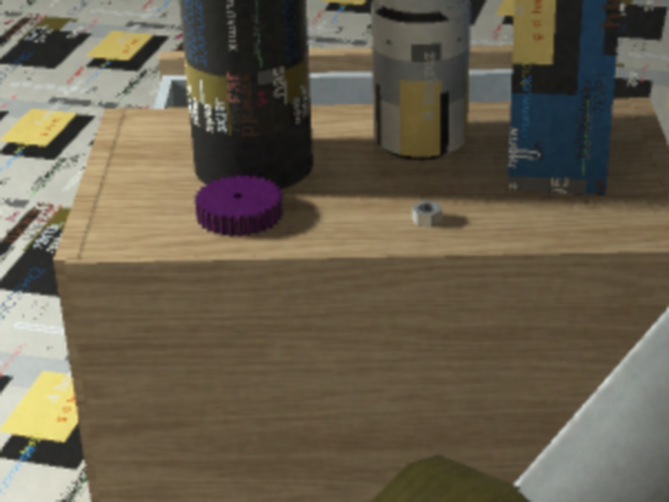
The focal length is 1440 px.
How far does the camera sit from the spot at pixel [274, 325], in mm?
848 millimetres

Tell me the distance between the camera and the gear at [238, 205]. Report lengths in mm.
852 millimetres

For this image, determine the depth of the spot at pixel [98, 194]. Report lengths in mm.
897 millimetres

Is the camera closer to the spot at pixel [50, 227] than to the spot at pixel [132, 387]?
no

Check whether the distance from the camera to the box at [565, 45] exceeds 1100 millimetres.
no

